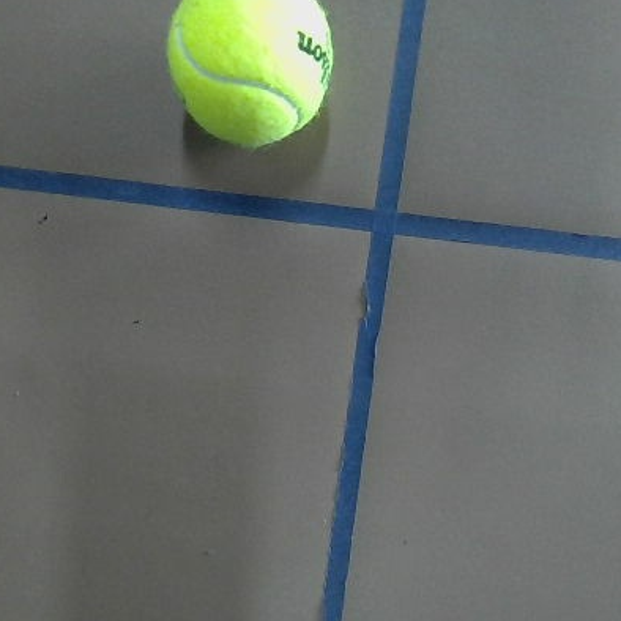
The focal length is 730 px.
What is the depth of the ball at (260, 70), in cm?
28.8
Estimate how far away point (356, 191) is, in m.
0.34
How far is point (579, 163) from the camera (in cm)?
32.8
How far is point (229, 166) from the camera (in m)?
0.34
